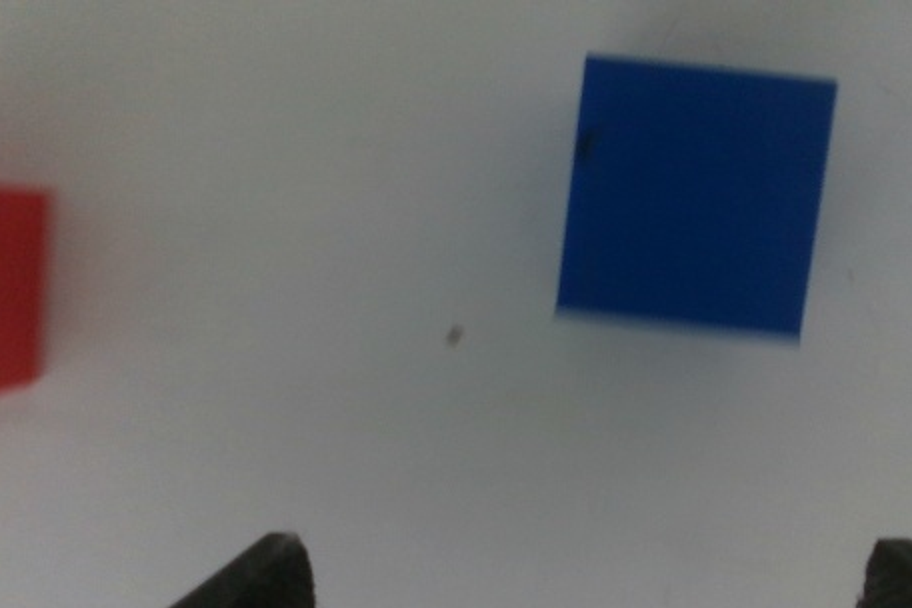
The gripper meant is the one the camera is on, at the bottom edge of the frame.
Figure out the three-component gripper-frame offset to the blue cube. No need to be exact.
The move is 2 cm right, 5 cm up and 7 cm forward.

